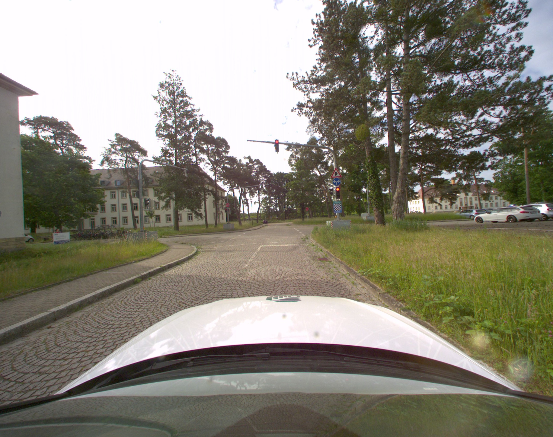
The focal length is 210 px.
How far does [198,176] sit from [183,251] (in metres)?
22.0

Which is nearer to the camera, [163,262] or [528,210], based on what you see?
[163,262]

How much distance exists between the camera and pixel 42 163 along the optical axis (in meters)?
23.8

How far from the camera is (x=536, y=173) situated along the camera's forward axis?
55759 mm

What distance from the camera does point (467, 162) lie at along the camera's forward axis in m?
14.7

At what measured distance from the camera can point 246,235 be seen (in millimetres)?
20588

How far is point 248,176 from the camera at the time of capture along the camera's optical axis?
117 feet

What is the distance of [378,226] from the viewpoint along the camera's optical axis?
48.9ft

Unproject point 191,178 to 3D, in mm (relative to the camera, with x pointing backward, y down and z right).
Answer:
(-28012, -5219, -12039)

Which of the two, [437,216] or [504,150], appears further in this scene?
[437,216]

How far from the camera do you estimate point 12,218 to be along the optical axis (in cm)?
1474

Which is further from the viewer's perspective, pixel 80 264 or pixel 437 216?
pixel 437 216

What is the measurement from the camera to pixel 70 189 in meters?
25.1

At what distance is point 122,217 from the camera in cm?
5553

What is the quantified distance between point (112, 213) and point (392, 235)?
68027 millimetres

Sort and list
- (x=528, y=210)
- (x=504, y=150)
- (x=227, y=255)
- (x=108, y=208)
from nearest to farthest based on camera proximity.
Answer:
1. (x=227, y=255)
2. (x=504, y=150)
3. (x=528, y=210)
4. (x=108, y=208)

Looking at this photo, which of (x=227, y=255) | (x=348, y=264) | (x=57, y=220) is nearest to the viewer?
(x=348, y=264)

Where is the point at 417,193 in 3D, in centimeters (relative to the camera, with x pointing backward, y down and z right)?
(-7218, -818, 4774)

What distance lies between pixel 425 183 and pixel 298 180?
920 inches

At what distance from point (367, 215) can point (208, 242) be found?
27396 millimetres

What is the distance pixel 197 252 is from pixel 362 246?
852 centimetres

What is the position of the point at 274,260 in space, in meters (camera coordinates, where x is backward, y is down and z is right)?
(-7.52, 1.55, -0.22)

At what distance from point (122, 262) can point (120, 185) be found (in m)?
62.3
